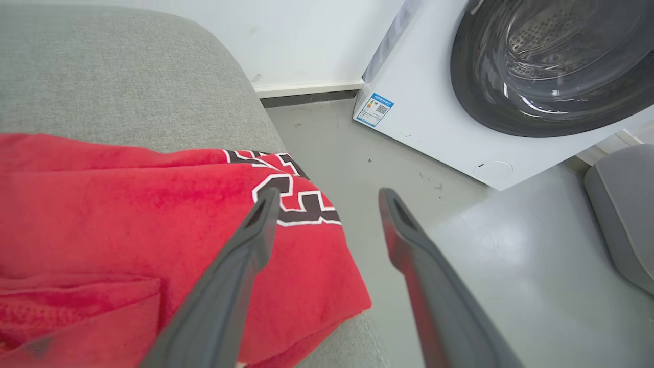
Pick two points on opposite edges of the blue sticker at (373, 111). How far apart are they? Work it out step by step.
Physical size ≈ 9.6 cm
Edges: (363, 123), (384, 98)
Size in the image = √((384 - 363)² + (123 - 98)²) = 33 px
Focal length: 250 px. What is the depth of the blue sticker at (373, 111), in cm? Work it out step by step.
Distance = focal length · physical size / size in the image = 250 · 9.6 / 33 = 72.7 cm
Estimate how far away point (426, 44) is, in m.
0.575
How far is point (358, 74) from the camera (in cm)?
77.1
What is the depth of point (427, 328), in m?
0.063
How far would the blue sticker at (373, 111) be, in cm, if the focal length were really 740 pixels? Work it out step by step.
Distance = focal length · physical size / size in the image = 740 · 9.6 / 33 = 215.3 cm
